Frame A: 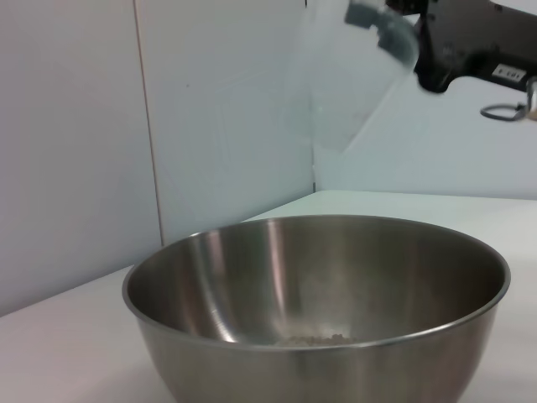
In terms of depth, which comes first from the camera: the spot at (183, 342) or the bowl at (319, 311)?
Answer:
the spot at (183, 342)
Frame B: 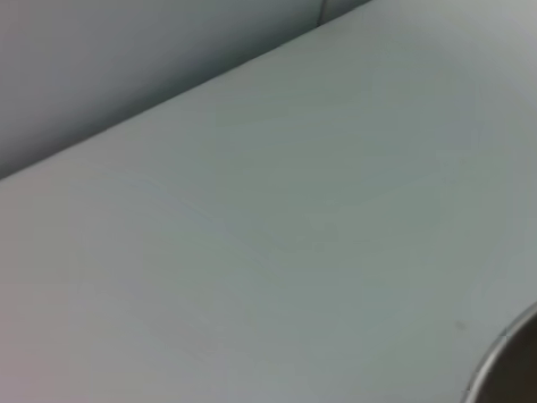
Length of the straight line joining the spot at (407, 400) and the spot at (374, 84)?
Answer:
202 mm
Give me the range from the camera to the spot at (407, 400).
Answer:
290 mm
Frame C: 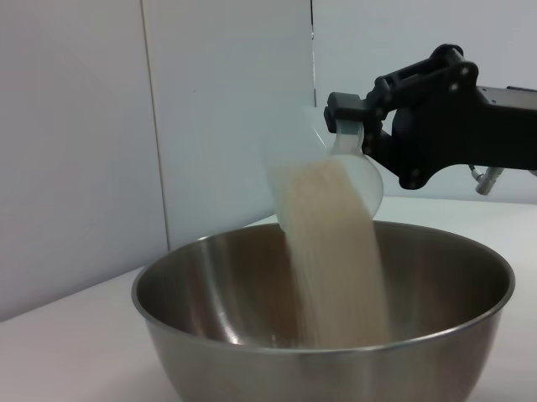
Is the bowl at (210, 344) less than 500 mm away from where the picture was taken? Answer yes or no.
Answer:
yes
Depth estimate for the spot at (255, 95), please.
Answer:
823 mm
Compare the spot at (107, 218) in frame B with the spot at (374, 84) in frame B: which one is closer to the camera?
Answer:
the spot at (107, 218) in frame B
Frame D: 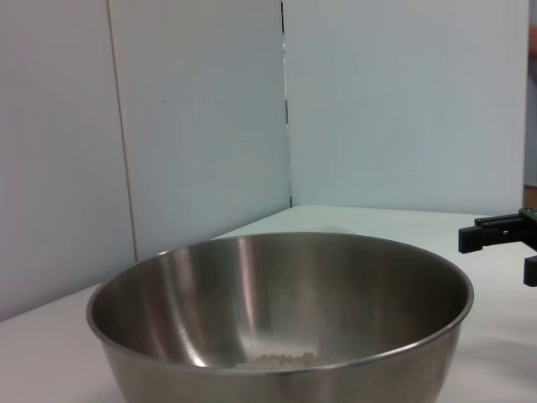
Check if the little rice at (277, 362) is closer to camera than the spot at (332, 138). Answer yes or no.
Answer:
yes
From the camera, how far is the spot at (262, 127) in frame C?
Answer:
842 mm
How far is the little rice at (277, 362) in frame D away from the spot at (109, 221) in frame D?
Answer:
330 mm
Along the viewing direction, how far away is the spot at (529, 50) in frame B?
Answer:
464 mm
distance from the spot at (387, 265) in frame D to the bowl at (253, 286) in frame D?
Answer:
106 mm
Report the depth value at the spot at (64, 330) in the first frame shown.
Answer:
451 mm
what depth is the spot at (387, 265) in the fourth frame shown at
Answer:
372 mm
